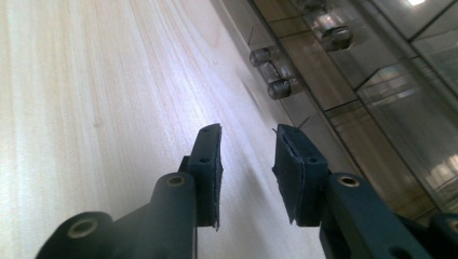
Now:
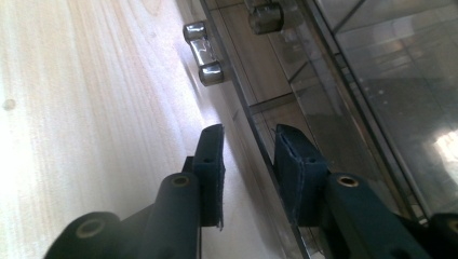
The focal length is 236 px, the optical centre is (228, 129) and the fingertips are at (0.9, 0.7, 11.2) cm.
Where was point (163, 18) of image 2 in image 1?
[222, 49]
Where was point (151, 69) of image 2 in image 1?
[217, 89]
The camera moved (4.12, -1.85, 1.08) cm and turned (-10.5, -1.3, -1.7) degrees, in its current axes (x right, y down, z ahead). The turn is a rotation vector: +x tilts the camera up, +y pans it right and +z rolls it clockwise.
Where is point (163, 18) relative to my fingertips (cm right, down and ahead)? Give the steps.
In image 1: (222, 49)
Lens distortion: small
Corrected for the turn = (222, 49) rotated by (10.5, 1.3, 1.7) degrees = (230, -3)
Disparity in x = 230 - 163 = 67 px
Pixels from centre = 230 - 228 = 2 px
Depth = (focal length × move right - pixels from centre × move ahead) / disparity = (236 × 4.12 - 2 × 1.08) / 67 = (972.32 - 2.16) / 67 = 970.16 / 67 = 14.5 cm
Right of the camera = (x - centre x) × depth / focal length = (163 - 228) × 14.5 / 236 = -4.0 cm
Down from the camera = (y - centre y) × depth / focal length = (18 - 129) × 14.5 / 236 = -6.8 cm
Offset = (right, down, depth) - fingertips = (-4.0, -6.8, 14.5) - (0.9, 0.7, 11.2) = (-4.9, -7.5, 3.3) cm
Between the fingers? no
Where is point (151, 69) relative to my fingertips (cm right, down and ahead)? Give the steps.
In image 1: (217, 89)
Lens distortion: small
Corrected for the turn = (217, 89) rotated by (10.5, 1.3, 1.7) degrees = (224, 42)
Disparity in x = 224 - 151 = 73 px
Pixels from centre = 224 - 228 = -4 px
Depth = (focal length × move right - pixels from centre × move ahead) / disparity = (236 × 4.12 - (-4) × 1.08) / 73 = (972.32 - (-4.32)) / 73 = 976.64 / 73 = 13.4 cm
Right of the camera = (x - centre x) × depth / focal length = (151 - 228) × 13.4 / 236 = -4.4 cm
Down from the camera = (y - centre y) × depth / focal length = (69 - 129) × 13.4 / 236 = -3.4 cm
Offset = (right, down, depth) - fingertips = (-4.4, -3.4, 13.4) - (0.9, 0.7, 11.2) = (-5.3, -4.1, 2.2) cm
Between the fingers? no
